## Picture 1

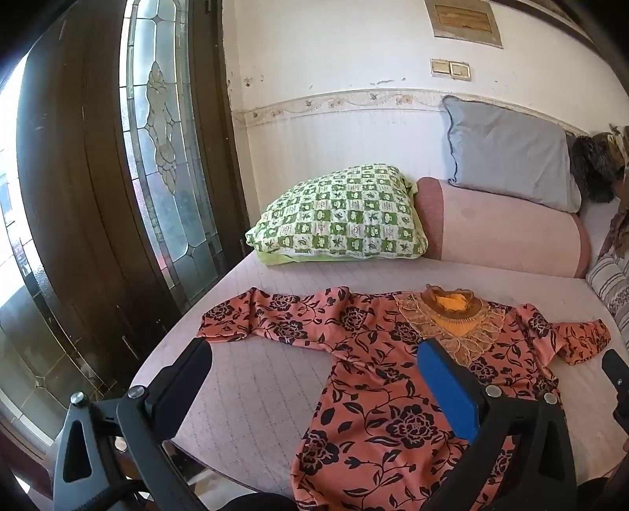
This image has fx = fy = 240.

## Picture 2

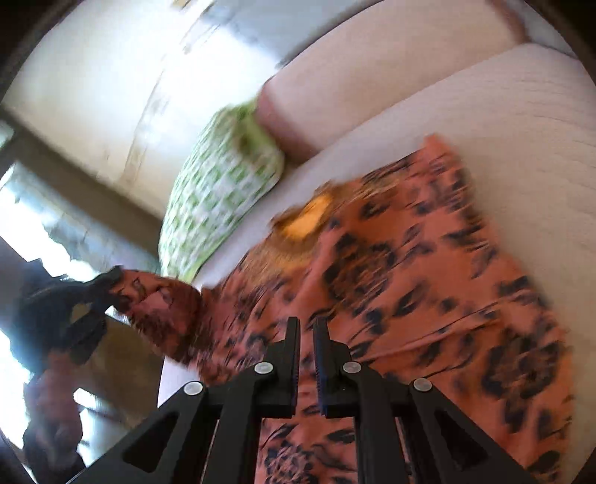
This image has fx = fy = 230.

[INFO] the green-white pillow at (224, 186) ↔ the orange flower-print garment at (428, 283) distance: 0.457 m
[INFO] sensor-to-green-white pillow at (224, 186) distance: 0.472 m
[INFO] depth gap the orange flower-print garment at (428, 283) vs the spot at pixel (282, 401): 0.089 m
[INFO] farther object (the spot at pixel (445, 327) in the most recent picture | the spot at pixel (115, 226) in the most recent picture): The spot at pixel (115, 226) in the most recent picture
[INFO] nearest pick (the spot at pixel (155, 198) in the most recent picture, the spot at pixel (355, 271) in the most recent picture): The spot at pixel (355, 271) in the most recent picture
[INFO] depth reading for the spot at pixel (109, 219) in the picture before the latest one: 0.570 m
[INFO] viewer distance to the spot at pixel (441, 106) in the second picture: 0.239 m
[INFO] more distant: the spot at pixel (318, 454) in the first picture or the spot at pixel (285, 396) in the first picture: The spot at pixel (285, 396) in the first picture
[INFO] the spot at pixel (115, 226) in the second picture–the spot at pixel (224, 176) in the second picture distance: 0.896 m
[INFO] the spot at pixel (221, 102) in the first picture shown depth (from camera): 0.909 m
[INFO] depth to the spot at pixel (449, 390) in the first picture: 0.075 m
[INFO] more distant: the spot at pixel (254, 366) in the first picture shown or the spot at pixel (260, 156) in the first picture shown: The spot at pixel (260, 156) in the first picture shown
